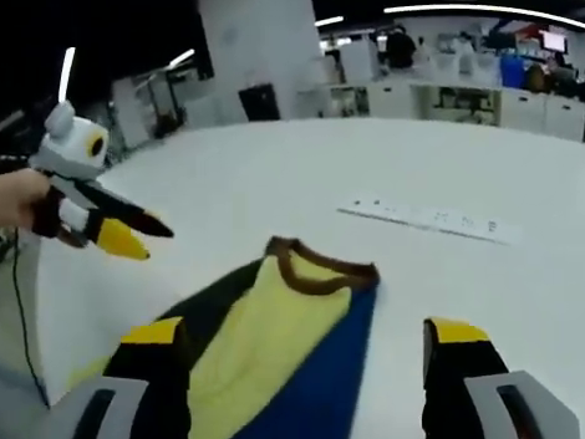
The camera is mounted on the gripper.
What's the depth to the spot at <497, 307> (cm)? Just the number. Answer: 20.8
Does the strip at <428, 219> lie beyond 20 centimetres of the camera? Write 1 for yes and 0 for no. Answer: 1
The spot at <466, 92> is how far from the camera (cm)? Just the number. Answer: 317.5
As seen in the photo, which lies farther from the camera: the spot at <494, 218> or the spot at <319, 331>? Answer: spot at <494, 218>
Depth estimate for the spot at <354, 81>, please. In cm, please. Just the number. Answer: 214.7
